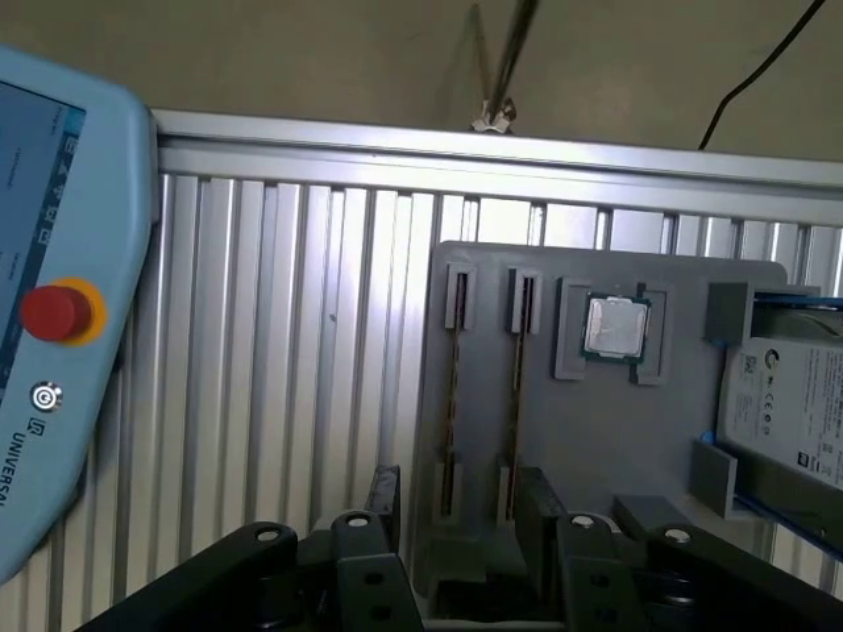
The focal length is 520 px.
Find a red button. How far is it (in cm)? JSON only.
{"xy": [57, 315], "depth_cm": 25.9}
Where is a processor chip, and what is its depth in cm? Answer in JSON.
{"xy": [615, 319], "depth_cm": 28.9}
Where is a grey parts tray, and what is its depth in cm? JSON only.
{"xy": [610, 428], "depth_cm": 30.5}
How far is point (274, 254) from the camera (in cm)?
30.8
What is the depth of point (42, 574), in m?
0.32
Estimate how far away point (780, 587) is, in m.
0.09
